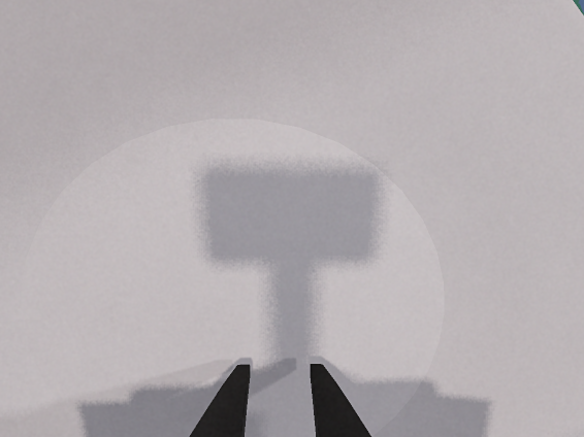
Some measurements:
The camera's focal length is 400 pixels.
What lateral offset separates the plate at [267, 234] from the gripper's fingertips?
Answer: The side offset from the fingertips to the plate works out to 3mm left.
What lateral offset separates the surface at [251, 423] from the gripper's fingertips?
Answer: The side offset from the fingertips to the surface at [251, 423] works out to 10mm left.
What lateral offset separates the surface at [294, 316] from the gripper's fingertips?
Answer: The side offset from the fingertips to the surface at [294, 316] works out to 5mm right.
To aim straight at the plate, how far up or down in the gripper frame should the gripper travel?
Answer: To line the gripper up with the plate in its own frame, it must move 42mm up.
